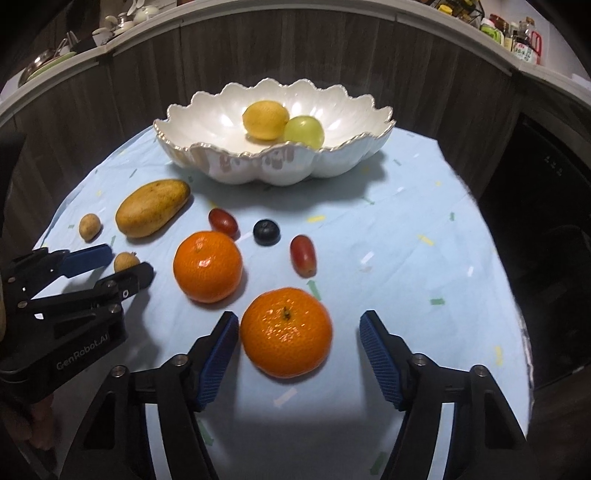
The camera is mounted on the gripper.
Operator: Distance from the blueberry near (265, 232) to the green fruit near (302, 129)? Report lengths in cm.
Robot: It comes to 13.6 cm.
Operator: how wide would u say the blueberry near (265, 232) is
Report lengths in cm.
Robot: The blueberry near (265, 232): about 2.0 cm.
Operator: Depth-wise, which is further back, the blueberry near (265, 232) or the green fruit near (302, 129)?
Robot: The green fruit, I'd say.
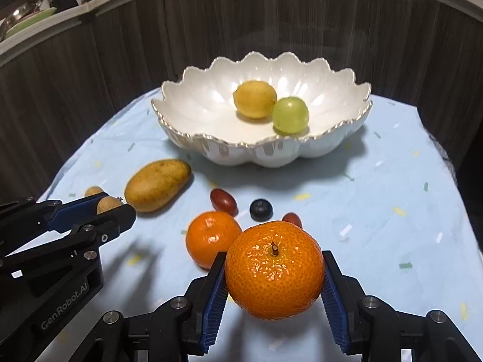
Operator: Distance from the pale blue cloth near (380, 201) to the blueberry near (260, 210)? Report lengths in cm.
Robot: It comes to 12.1 cm.
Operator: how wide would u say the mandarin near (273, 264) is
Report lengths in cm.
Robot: The mandarin near (273, 264): about 4.3 cm.
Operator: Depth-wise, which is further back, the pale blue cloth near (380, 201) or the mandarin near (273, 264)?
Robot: The pale blue cloth, I'd say.
